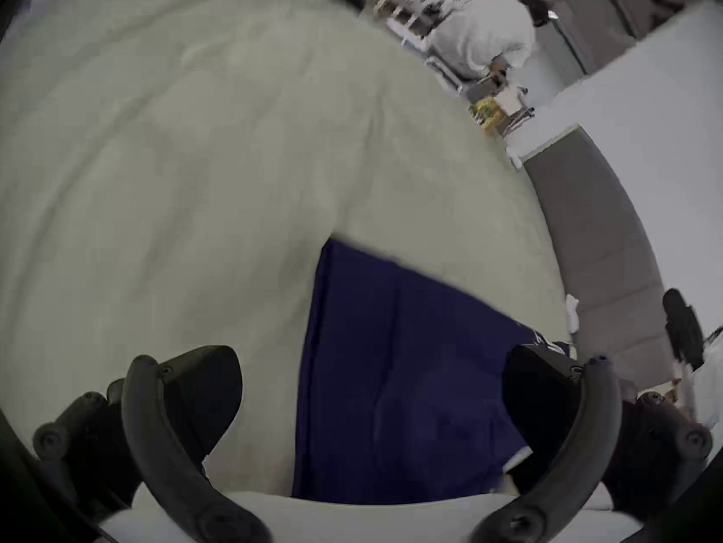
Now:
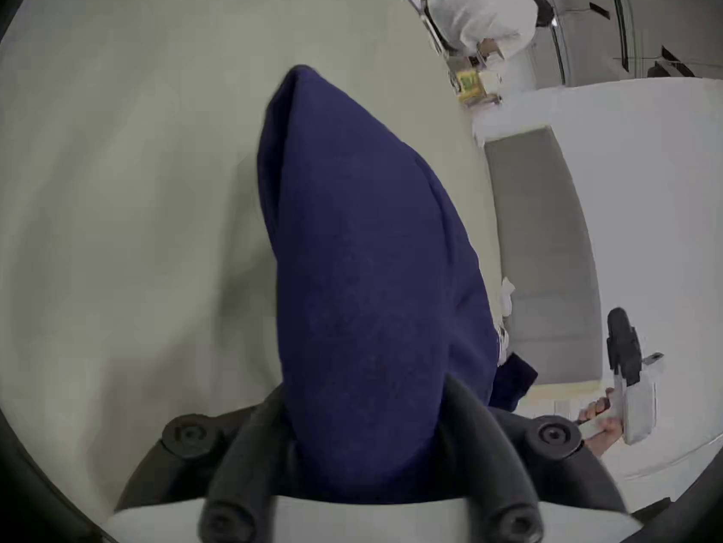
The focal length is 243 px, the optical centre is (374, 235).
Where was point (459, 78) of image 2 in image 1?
[479, 109]
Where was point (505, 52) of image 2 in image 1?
[515, 64]
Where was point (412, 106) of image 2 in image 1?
[437, 151]
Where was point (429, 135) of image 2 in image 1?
[459, 173]
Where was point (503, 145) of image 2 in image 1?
[540, 159]
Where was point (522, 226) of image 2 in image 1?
[576, 236]
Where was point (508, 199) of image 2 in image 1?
[557, 212]
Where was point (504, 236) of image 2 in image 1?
[561, 250]
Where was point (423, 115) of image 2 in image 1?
[450, 156]
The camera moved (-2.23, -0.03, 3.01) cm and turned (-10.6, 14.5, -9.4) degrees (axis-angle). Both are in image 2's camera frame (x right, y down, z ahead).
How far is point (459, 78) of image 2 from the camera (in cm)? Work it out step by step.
In image 1: (479, 109)
Lens distortion: too large to triangulate
Estimated depth: about 70.5 cm
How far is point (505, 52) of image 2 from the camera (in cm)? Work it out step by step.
In image 1: (515, 64)
Lens distortion: too large to triangulate
Estimated depth: about 93.0 cm
